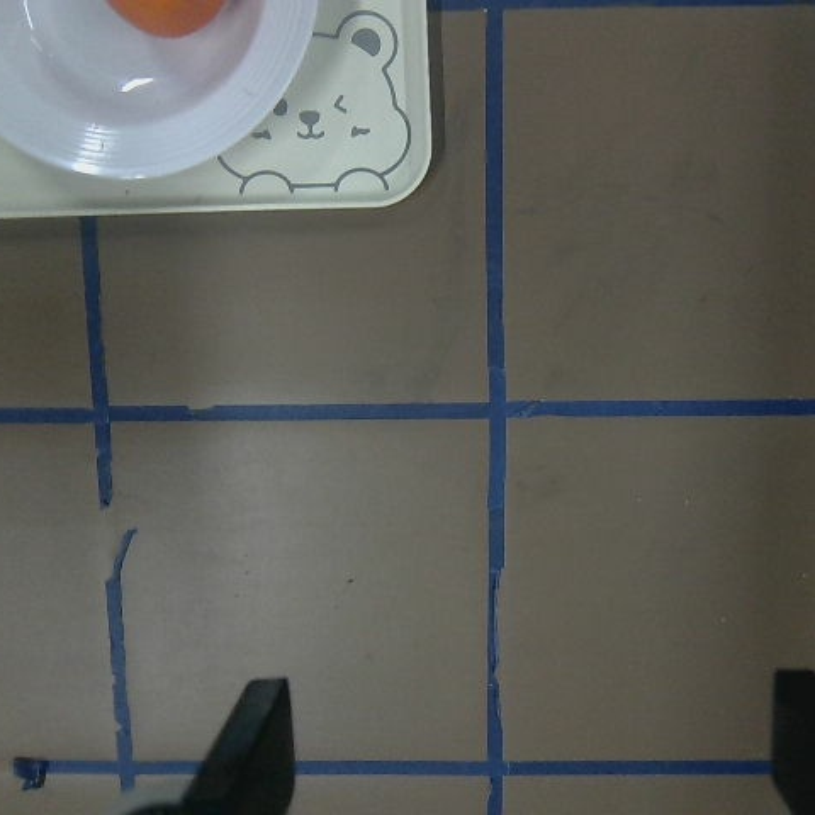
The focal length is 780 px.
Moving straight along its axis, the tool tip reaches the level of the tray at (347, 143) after 12 in.
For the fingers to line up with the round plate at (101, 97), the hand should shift 9 in to the left.
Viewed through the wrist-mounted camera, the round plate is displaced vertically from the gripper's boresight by 8 in up.
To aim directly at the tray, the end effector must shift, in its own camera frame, up.
